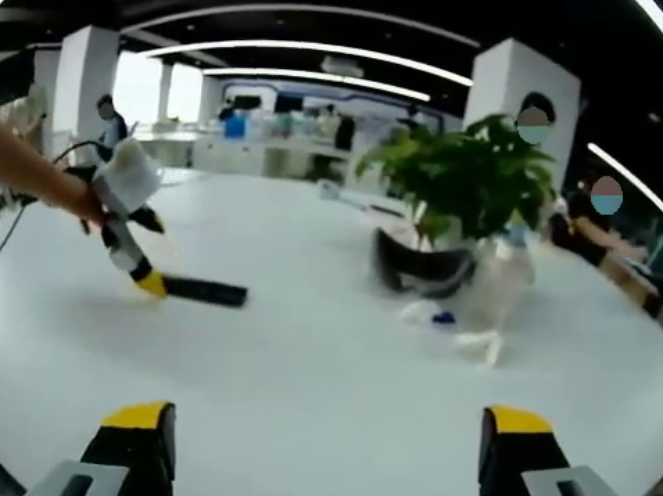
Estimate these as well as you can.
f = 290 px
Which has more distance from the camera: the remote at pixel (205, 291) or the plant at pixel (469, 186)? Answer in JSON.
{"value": "plant"}
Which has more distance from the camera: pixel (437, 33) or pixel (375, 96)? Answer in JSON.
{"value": "pixel (375, 96)"}
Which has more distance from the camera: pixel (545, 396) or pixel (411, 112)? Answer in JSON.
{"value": "pixel (411, 112)"}
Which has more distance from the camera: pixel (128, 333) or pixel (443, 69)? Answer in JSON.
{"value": "pixel (443, 69)"}
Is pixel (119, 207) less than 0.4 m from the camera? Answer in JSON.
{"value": true}
